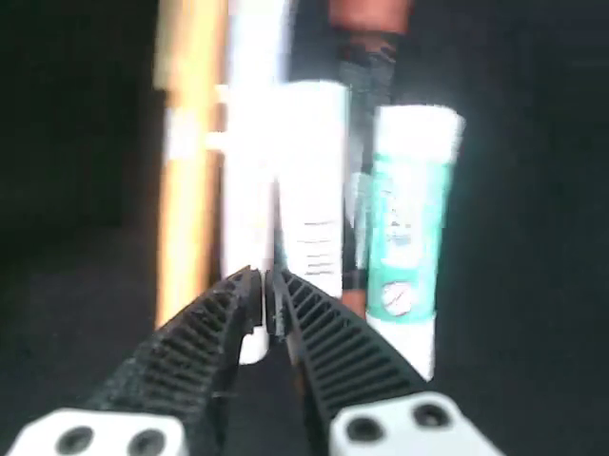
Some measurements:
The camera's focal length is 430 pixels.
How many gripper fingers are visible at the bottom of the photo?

Two gripper fingers are visible.

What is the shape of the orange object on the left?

The orange object is long, thin and straight.

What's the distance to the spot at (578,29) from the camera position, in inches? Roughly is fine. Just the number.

5

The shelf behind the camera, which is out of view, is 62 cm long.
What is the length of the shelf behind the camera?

The shelf is 62 cm long.

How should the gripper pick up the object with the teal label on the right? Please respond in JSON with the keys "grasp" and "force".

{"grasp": "Close the fingers across the narrow width of the body, near its middle.", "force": "Gentle but firm, so that the body is neither crushed nor allowed to slip."}

